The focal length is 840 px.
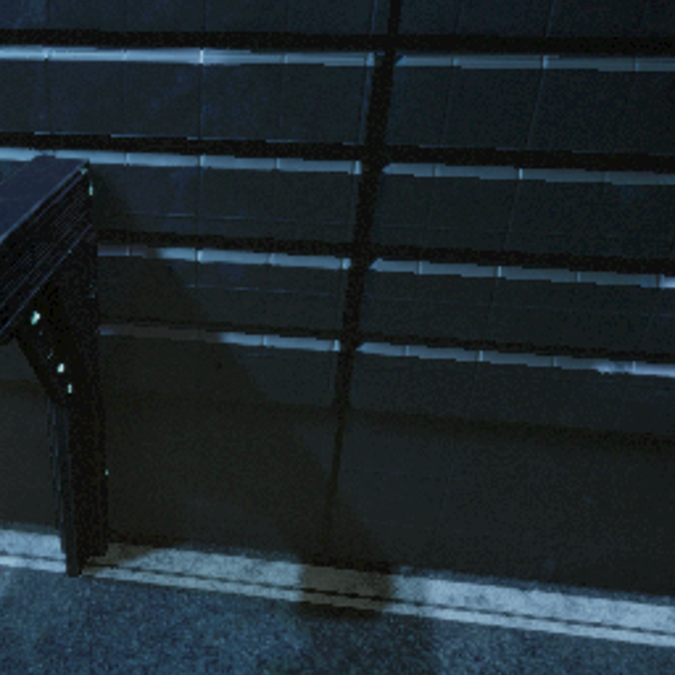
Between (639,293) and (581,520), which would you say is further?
(581,520)

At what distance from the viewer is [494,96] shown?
8440 millimetres

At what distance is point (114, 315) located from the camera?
9.23 metres

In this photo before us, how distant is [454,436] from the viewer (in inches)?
397

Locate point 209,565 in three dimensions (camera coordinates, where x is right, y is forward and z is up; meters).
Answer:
(-1.64, 10.39, -2.93)

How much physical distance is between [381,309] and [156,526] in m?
4.10

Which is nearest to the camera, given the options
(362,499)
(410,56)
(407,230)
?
(410,56)

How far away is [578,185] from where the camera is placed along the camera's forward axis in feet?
28.8

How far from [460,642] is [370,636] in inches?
39.7

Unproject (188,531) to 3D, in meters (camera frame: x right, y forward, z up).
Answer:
(-1.96, 10.66, -2.55)

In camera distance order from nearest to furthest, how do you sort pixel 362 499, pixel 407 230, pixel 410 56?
pixel 410 56 < pixel 407 230 < pixel 362 499

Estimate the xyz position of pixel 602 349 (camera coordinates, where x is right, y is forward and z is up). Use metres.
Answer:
(2.56, 9.44, -0.21)

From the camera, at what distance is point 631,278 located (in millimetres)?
9191

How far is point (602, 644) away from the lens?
10.1 m

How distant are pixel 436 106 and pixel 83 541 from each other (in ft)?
20.5

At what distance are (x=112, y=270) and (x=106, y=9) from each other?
8.15ft

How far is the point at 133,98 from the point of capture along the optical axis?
27.4 ft

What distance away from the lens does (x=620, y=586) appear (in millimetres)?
10929

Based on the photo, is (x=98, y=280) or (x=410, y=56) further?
(x=98, y=280)

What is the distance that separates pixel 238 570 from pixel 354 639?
1.73 metres

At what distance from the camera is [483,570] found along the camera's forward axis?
10.9m

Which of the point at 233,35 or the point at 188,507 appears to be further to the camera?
the point at 188,507

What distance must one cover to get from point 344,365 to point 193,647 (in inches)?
141
